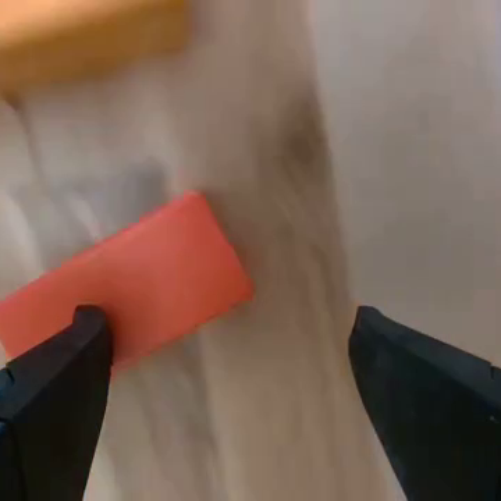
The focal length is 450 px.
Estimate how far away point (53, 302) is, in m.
0.100
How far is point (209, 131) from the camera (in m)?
0.104
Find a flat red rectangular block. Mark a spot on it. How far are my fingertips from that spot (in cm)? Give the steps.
Where the fingertips would meet: pixel (229, 333), depth ≈ 11.0 cm
Flat red rectangular block: pixel (135, 284), depth ≈ 9.9 cm
Ahead = object depth - fingertip depth = 9.9 - 11.0 = -1.1 cm
Right of the fingertips ≈ -2.1 cm
Down from the fingertips ≈ -1.3 cm
Total distance = sqrt(ahead^2 + right^2 + down^2) = sqrt((-1.1)^2 + (-2.1)^2 + (-1.3)^2) = 2.7 cm
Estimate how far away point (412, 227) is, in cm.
11.0
